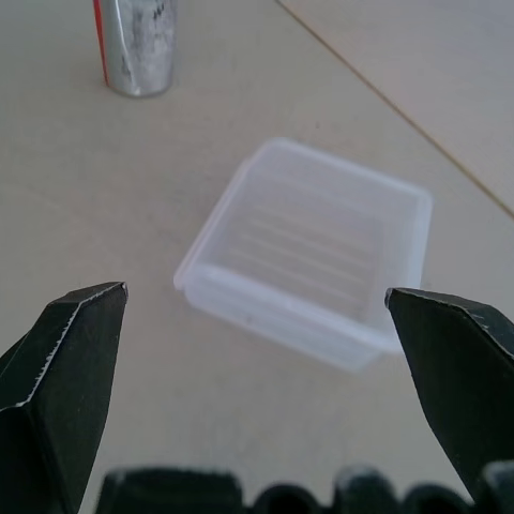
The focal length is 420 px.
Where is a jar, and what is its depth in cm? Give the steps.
Pixel: (134, 43)
Endpoints: (100, 48), (174, 48)
Size in pixels = 174 - 100 = 74 px
Physical size: about 5.2 cm
Distance = focal length * physical size / size in pixels = 420 * 5.2 / 74 = 29.5 cm
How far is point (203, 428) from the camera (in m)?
0.184
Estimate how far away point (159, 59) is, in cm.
30.5
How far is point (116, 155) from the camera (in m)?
0.282
